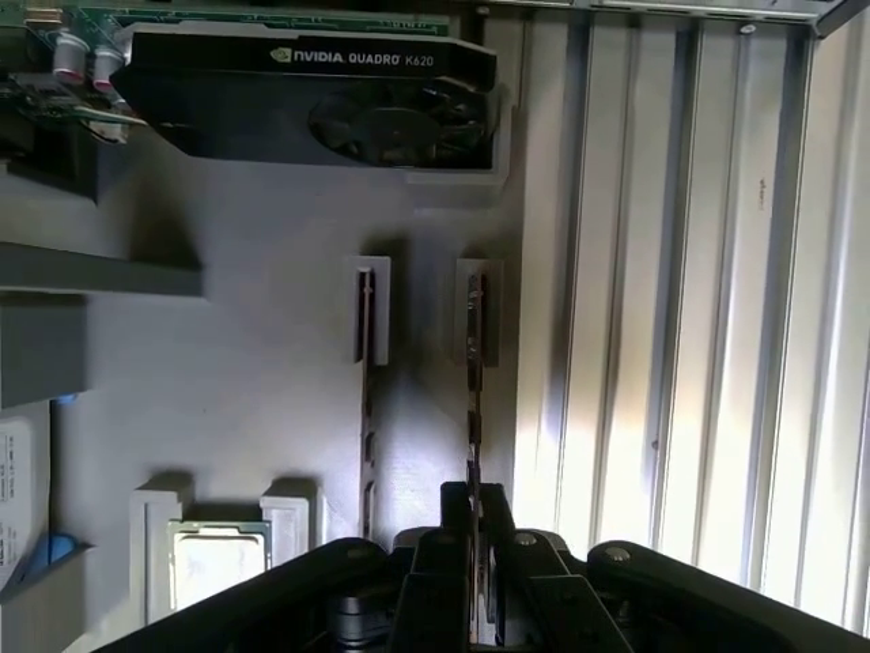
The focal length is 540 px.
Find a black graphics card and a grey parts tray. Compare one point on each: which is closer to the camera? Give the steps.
Black graphics card: at (313, 101), depth: about 13.1 cm
Grey parts tray: at (245, 380), depth: about 19.7 cm
Comparison: 13.1 < 19.7
Answer: black graphics card
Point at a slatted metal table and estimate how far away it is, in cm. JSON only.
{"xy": [680, 340], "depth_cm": 19.9}
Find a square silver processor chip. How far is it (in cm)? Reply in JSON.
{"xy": [218, 558], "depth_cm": 19.0}
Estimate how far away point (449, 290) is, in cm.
19.5
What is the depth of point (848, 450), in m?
0.20
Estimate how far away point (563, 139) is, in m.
0.20
